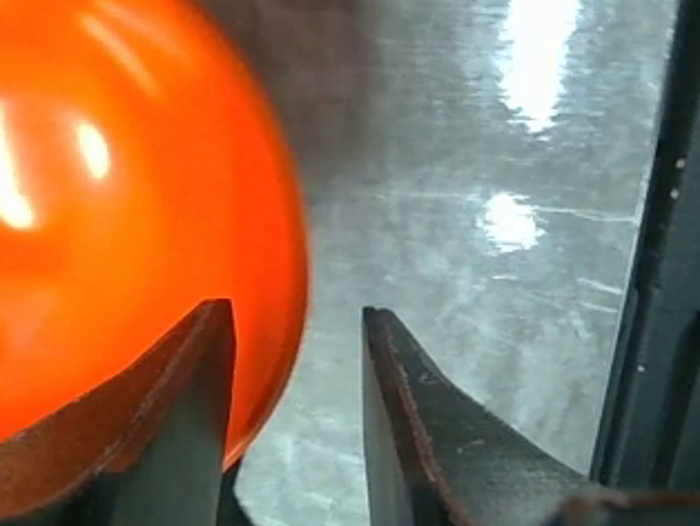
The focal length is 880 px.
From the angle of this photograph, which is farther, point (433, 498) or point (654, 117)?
point (654, 117)

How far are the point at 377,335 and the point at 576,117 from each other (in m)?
0.08

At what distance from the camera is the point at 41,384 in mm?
175

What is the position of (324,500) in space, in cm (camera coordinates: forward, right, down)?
(22.5, -0.7, 6.0)

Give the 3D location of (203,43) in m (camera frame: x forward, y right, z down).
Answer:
(0.134, -0.023, -0.034)

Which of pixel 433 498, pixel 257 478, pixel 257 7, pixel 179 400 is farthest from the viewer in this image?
pixel 257 478

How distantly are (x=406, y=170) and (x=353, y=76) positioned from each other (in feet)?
0.08

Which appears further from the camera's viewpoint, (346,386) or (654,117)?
(346,386)

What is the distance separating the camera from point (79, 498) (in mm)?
67

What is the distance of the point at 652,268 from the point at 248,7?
0.10m

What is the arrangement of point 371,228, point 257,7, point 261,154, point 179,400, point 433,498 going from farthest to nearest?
1. point 371,228
2. point 257,7
3. point 261,154
4. point 179,400
5. point 433,498

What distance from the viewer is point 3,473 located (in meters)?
0.08

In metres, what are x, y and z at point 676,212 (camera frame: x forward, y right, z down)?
(0.185, 0.069, -0.011)

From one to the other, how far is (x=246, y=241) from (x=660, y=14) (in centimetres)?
9.1

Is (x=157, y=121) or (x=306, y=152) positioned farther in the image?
(x=306, y=152)

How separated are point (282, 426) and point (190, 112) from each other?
0.09 m

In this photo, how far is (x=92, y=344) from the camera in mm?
177

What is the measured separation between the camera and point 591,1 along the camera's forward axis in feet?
0.55

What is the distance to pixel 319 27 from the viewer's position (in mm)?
169

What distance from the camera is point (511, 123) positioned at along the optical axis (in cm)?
17.8

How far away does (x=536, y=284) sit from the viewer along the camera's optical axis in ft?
0.64

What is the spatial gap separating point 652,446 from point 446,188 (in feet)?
0.28

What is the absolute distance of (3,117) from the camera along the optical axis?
6.48 inches
